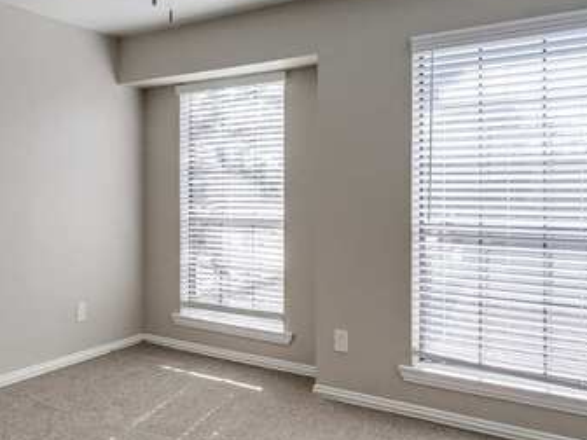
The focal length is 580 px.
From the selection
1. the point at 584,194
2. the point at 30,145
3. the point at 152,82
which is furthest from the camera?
the point at 152,82

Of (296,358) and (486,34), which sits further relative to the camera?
(296,358)

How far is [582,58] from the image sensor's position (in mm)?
2965

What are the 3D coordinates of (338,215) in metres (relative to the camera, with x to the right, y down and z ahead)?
(0.25, -0.03, 3.54)

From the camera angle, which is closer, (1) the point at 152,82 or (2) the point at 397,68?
(2) the point at 397,68

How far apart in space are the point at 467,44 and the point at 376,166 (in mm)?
784

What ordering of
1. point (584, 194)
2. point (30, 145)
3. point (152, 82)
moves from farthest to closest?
point (152, 82), point (30, 145), point (584, 194)

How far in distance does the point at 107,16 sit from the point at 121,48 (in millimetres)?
586

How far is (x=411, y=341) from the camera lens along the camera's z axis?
11.1 ft

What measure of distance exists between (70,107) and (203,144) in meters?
1.03

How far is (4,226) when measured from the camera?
11.2 ft

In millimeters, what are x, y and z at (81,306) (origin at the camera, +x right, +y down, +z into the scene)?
(-1541, 632, 4007)

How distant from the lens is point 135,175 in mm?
4512

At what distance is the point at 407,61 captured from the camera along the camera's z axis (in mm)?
3324

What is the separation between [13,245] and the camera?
3.46 m

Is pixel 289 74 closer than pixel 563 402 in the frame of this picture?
No

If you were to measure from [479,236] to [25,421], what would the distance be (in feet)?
8.44

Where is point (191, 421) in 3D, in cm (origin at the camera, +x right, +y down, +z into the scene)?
(-55, 107, 306)

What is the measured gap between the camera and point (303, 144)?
3.96 metres

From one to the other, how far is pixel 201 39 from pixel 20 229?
1.81m

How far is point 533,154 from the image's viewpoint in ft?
10.1

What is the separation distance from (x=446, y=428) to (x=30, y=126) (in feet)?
9.98

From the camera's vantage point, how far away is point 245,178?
4.20 meters
